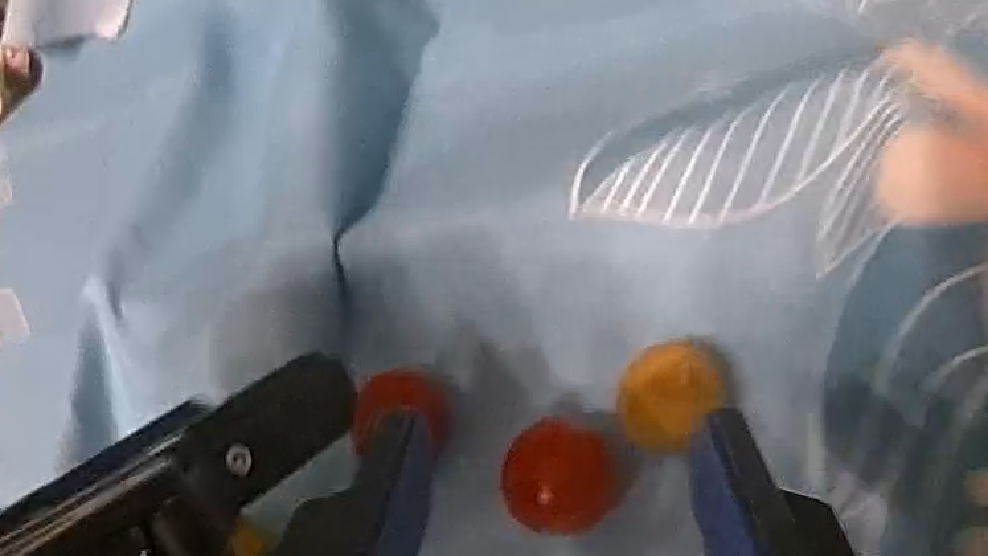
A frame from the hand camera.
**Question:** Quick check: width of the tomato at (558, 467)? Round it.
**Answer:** Roughly 1 inch.

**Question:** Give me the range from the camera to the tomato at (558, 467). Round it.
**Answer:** 7 inches, roughly.

